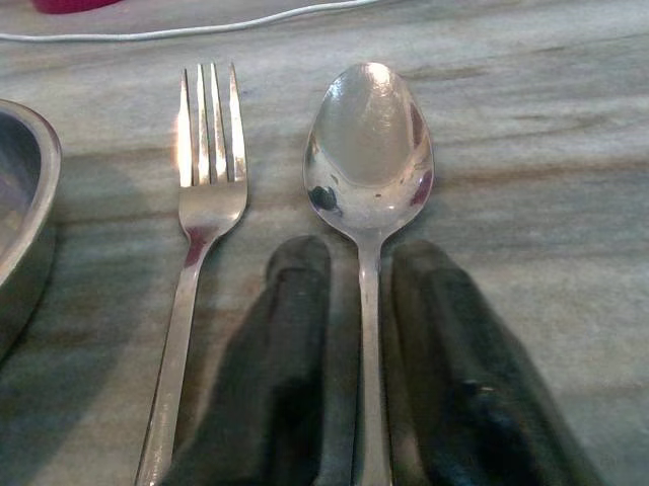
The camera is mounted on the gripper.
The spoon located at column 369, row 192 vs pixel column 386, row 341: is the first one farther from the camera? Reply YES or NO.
YES
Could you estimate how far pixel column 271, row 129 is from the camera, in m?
It's 0.160m away.
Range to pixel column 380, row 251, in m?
Depth: 0.111m.
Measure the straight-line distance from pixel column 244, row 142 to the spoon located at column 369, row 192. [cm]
~6.0cm
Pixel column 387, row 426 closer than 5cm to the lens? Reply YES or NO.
NO
